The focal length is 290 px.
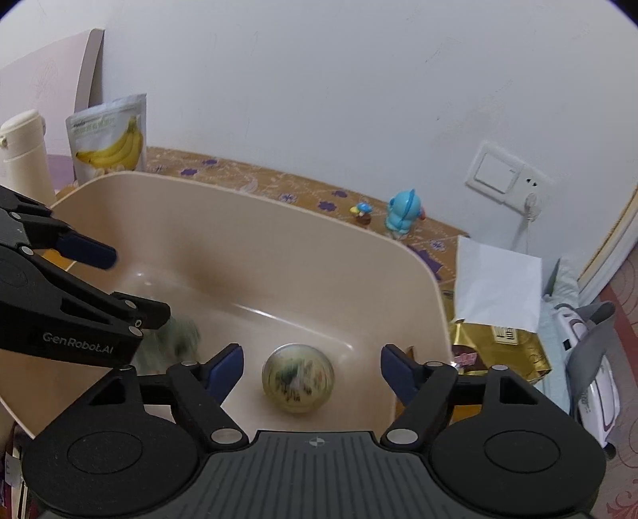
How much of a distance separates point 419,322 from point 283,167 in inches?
16.74

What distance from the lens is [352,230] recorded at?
216 mm

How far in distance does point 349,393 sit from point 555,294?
568 mm

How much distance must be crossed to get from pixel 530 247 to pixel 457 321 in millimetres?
434

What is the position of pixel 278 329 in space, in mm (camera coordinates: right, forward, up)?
(-34, 275, -45)

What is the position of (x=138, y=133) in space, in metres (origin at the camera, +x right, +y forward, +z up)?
(-0.264, 0.348, 0.221)

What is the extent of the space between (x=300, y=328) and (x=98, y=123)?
0.388 metres

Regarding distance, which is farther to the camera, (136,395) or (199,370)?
(199,370)

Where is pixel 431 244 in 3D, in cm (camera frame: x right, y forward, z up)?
(18.7, 45.3, 5.9)

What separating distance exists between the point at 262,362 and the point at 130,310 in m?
0.144

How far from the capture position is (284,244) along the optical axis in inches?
9.31

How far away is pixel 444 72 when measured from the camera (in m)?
0.348

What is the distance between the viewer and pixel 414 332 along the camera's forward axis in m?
0.196

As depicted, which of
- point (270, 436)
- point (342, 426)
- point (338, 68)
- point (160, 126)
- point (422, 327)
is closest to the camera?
point (270, 436)

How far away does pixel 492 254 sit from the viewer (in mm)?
263

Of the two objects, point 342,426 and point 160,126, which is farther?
point 160,126

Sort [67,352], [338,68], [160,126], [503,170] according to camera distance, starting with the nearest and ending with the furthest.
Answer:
[67,352]
[338,68]
[503,170]
[160,126]

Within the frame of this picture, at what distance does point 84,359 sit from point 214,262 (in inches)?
7.21

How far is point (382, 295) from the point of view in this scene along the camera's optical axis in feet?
0.772

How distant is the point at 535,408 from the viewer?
0.186 feet

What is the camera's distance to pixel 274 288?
0.269m

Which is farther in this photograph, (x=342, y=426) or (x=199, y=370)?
(x=342, y=426)

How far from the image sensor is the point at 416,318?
199 mm
